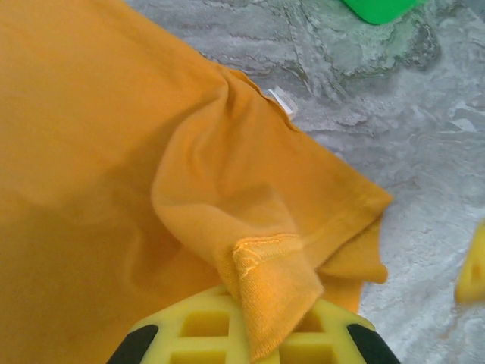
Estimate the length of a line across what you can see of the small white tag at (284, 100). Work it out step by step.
Physical size ≈ 3.3 cm
Edge pixels: (275, 88), (295, 114)
Size in pixels = sqrt((295 - 275)^2 + (114 - 88)^2) = 33 px
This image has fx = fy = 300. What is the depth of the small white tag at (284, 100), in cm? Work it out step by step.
Depth = focal length * physical size / size in pixels = 300 * 3.3 / 33 = 30.0 cm
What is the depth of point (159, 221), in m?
0.207
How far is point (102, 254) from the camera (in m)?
0.193
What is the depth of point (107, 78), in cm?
24.3
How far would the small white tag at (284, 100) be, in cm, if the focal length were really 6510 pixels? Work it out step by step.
Depth = focal length * physical size / size in pixels = 6510 * 3.3 / 33 = 651.0 cm
